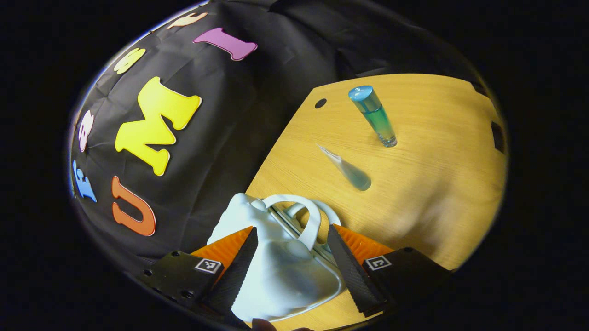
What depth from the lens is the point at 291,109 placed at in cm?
56.0

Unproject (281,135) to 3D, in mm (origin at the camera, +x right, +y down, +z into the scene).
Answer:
(-44, -133, 536)

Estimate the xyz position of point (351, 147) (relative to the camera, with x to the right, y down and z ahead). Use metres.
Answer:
(0.125, -0.048, 0.295)

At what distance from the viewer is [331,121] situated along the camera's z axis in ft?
1.25

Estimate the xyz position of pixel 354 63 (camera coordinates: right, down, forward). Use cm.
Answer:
(30.7, -59.6, 50.7)

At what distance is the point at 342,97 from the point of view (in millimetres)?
402

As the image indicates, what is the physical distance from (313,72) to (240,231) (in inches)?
27.88

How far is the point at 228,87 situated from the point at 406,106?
54.6 centimetres

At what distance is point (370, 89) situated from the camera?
0.14 meters

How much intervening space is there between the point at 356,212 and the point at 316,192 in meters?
0.10

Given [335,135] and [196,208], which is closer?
[335,135]

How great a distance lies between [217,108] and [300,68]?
0.40 metres

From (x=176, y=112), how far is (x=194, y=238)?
62.4 centimetres

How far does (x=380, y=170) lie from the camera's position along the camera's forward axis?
8.85 inches

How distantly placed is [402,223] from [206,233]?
0.72 m

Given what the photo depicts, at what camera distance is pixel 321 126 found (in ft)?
1.32

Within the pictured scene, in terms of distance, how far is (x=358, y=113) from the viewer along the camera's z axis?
1.064 ft

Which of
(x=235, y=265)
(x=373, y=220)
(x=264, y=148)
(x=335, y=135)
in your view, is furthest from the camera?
(x=264, y=148)

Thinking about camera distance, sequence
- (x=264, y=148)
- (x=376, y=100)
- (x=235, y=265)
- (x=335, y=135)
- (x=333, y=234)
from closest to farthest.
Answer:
1. (x=235, y=265)
2. (x=333, y=234)
3. (x=376, y=100)
4. (x=335, y=135)
5. (x=264, y=148)

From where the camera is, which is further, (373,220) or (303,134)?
(303,134)

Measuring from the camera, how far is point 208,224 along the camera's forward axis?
0.52 metres

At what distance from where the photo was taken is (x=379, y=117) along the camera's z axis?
170 mm
